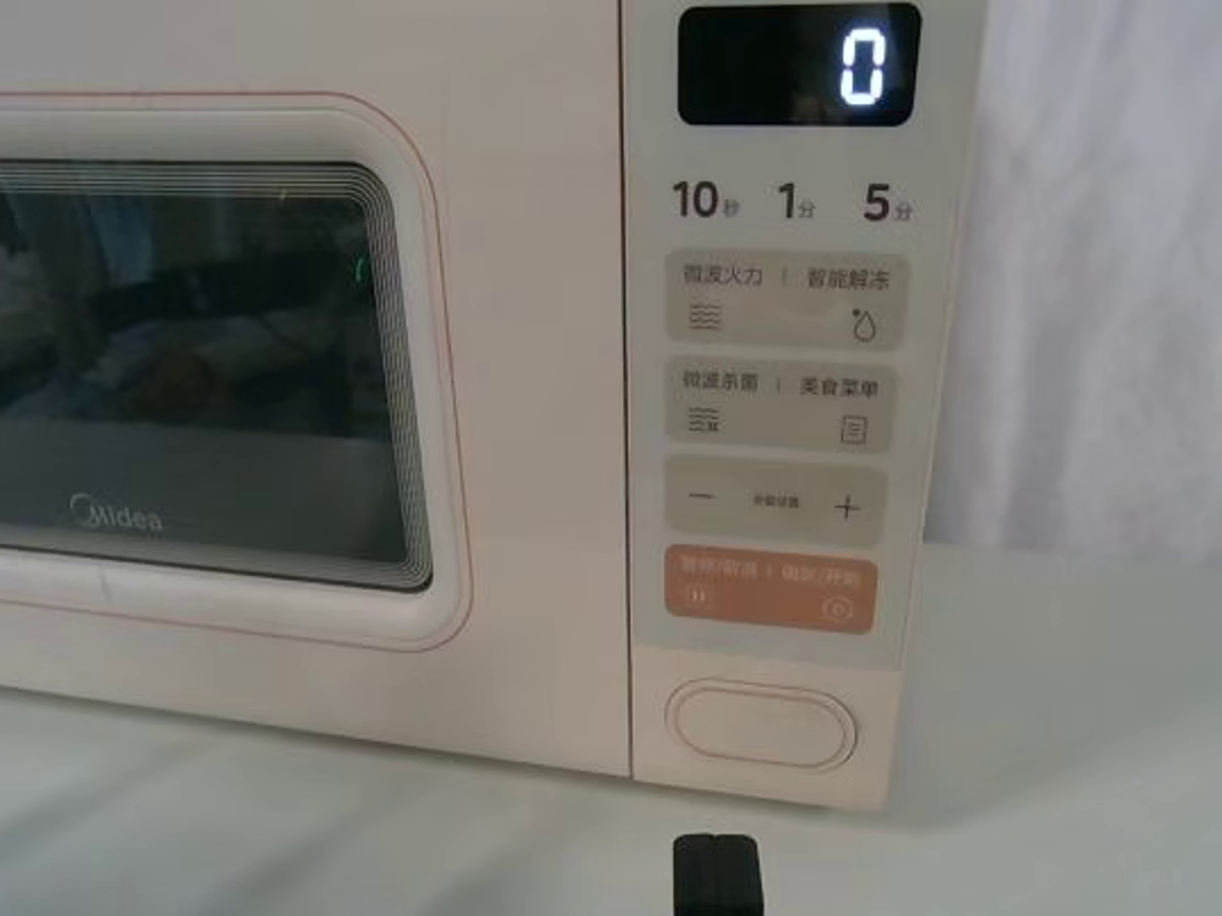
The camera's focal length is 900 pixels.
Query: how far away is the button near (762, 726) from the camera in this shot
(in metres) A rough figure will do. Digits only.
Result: 0.27
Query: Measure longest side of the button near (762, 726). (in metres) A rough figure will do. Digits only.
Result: 0.06
